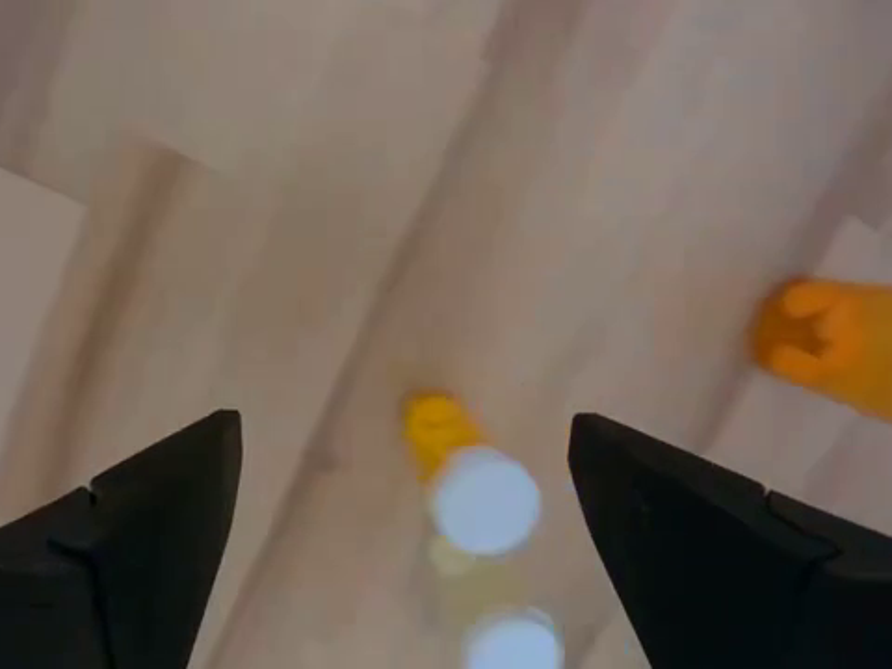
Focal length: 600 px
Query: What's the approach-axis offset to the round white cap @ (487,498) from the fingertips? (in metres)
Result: 0.028 metres
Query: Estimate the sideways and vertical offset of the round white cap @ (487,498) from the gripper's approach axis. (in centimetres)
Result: Right: 2.1 centimetres, down: 3.1 centimetres
